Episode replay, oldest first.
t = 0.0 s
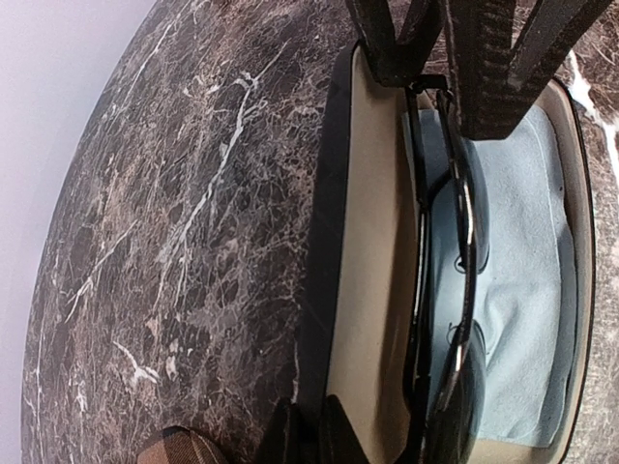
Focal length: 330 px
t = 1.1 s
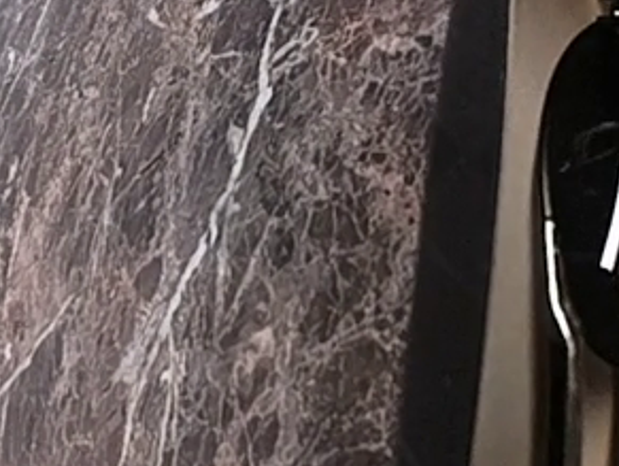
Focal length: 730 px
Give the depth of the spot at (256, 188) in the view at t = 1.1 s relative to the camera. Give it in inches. Roughly 9.2 in
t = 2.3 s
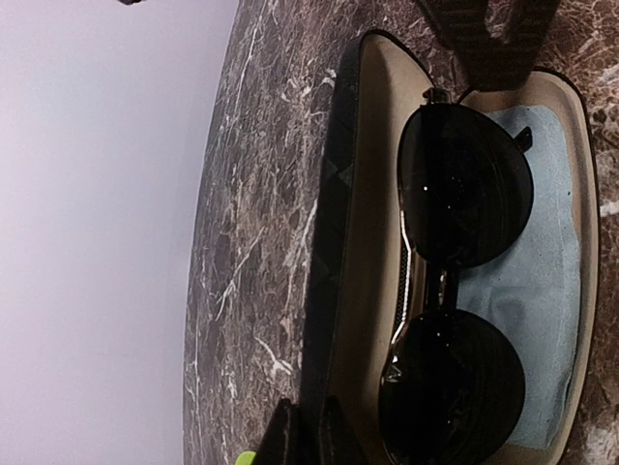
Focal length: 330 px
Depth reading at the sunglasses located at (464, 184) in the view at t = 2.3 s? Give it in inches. Roughly 4.2 in
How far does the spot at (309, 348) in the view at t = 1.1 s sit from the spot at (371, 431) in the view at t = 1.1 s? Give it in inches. Roughly 1.3 in
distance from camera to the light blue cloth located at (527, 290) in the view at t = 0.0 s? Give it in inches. Roughly 3.9 in
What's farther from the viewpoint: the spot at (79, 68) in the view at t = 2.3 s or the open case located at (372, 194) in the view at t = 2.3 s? The spot at (79, 68) in the view at t = 2.3 s
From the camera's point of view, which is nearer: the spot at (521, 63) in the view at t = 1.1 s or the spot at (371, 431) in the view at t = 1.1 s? The spot at (521, 63) in the view at t = 1.1 s
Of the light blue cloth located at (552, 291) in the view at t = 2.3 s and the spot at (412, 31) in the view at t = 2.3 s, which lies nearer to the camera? The light blue cloth located at (552, 291) in the view at t = 2.3 s
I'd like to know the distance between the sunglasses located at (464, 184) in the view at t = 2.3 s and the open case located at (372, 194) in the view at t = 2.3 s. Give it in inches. Roughly 1.5 in
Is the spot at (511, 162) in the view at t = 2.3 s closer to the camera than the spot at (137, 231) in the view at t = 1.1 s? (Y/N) Y
